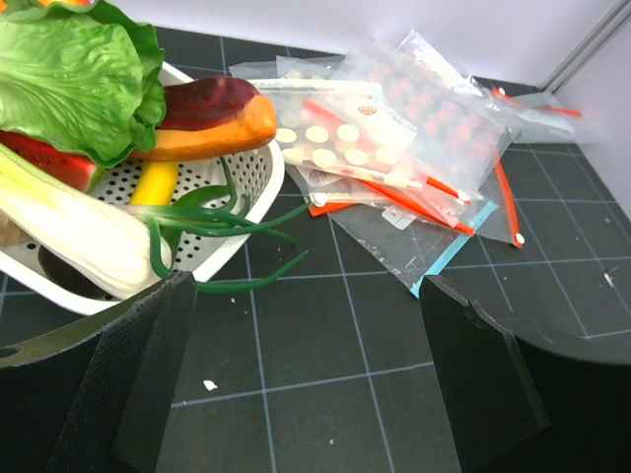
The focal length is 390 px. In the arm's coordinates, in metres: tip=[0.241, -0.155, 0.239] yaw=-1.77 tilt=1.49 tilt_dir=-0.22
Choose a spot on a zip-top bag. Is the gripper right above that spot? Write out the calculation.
Zip-top bag: at (330, 138)
Where the gripper would land: (232, 405)
Error right in the picture ≈ 0.082 m
Error up in the picture ≈ 0.313 m
Picture right, in the arm's axes = (cos(yaw), sin(yaw)) = (cos(-1.77), sin(-1.77)) = (-0.198, -0.980)
Picture up, in the arm's axes = (-sin(yaw), cos(yaw)) = (0.980, -0.198)
Move = error right × picture right + error up × picture up = 0.082 × (-0.198, -0.980) + 0.313 × (0.980, -0.198) = (0.291, -0.142) m
New position = tip + move = (0.241, -0.155) + (0.291, -0.142) = (0.532, -0.297) m
Distance to move = √(0.291² + (-0.142)²) = 0.324 m
Lined up (within 0.02 m)? 0.324 ≥ 0.02, so no
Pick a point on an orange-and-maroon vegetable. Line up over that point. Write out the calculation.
Orange-and-maroon vegetable: at (212, 112)
Where the gripper would land: (232, 405)
Error right in the picture ≈ -0.058 m
Error up in the picture ≈ 0.221 m
Picture right, in the arm's axes = (cos(yaw), sin(yaw)) = (cos(-1.77), sin(-1.77)) = (-0.198, -0.980)
Picture up, in the arm's axes = (-sin(yaw), cos(yaw)) = (0.980, -0.198)
Move = error right × picture right + error up × picture up = -0.058 × (-0.198, -0.980) + 0.221 × (0.980, -0.198) = (0.228, 0.013) m
New position = tip + move = (0.241, -0.155) + (0.228, 0.013) = (0.469, -0.142) m
Distance to move = √(0.228² + 0.013²) = 0.228 m
Lined up already (within 0.02 m)? 0.228 ≥ 0.02, so no
